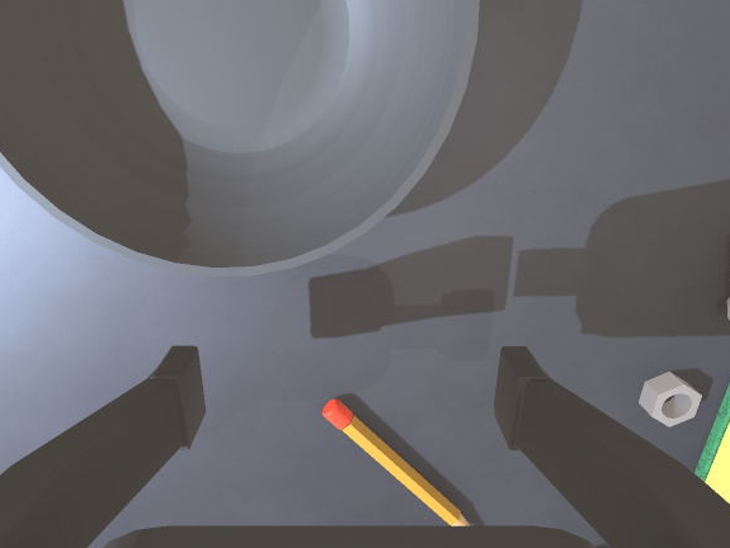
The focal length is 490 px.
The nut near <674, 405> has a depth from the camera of 22.2 cm.
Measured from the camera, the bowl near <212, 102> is 16.4 cm away.
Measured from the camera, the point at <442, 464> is 23.2 cm away.
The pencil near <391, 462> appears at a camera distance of 21.9 cm.
